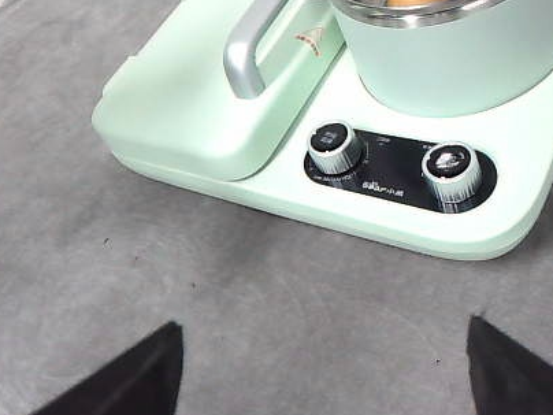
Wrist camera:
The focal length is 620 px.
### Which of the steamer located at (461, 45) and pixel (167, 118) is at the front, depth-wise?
steamer located at (461, 45)

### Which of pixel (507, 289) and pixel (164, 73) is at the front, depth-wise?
pixel (507, 289)

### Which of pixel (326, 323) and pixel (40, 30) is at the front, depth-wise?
pixel (326, 323)

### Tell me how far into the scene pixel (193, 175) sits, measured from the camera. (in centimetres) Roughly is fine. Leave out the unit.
47

